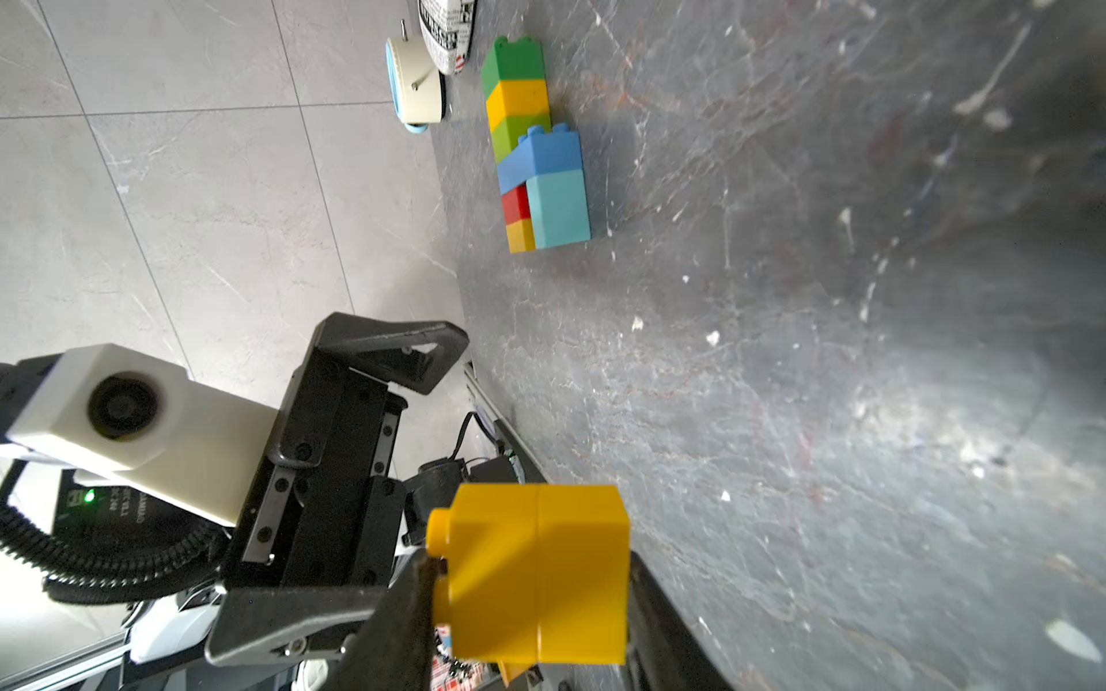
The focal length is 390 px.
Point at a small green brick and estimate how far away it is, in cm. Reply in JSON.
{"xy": [512, 61], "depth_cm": 23.9}
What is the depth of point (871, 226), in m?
0.11
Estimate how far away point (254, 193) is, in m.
0.56
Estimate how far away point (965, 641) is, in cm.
11.0
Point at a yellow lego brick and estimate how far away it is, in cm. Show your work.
Location: (516, 97)
Opposite edges: (486, 108), (547, 99)
Size in the image = √((547 − 486)² + (108 − 99)²) = 62 px
Actual size ≈ 4.1 cm
Distance = focal length × actual size / size in the image = 390 × 4.1 / 62 = 25.8 cm
